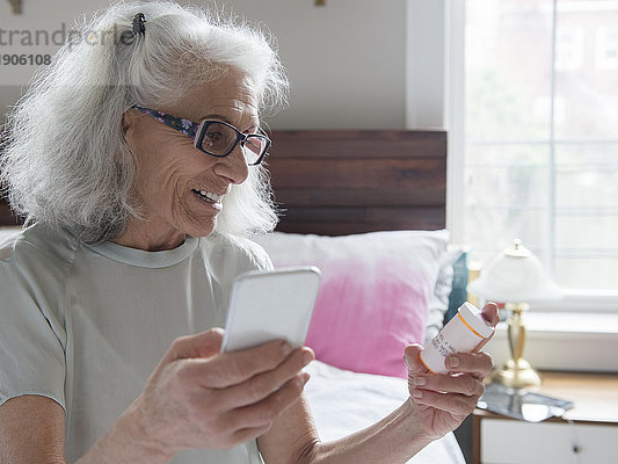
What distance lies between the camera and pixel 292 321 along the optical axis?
75 centimetres

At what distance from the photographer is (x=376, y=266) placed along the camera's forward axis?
215 cm

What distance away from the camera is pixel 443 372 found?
105 centimetres

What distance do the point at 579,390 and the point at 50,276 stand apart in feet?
6.17

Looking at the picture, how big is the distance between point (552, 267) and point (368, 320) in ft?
3.37

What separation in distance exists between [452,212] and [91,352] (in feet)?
6.14

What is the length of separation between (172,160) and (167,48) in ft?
0.57

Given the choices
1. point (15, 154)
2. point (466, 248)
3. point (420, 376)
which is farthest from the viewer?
point (466, 248)

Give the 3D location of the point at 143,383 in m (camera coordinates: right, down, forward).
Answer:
(-0.25, 0.23, 1.08)

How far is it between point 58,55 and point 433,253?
1321 mm

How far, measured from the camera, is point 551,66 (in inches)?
105

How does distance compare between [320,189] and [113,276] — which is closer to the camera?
[113,276]

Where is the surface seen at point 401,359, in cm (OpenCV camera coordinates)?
(26, 35, 199)

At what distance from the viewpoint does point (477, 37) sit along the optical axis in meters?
2.71

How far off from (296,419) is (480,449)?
1221 mm

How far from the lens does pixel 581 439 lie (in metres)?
2.14

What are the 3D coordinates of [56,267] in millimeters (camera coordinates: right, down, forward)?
(-377, 53, 1081)

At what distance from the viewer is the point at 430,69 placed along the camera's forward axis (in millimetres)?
2541

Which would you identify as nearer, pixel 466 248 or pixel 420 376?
pixel 420 376

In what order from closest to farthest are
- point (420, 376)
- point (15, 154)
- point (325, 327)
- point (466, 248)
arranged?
point (420, 376) → point (15, 154) → point (325, 327) → point (466, 248)

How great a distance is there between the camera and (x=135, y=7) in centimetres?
117

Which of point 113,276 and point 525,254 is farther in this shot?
point 525,254

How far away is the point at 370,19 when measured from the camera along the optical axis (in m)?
2.54
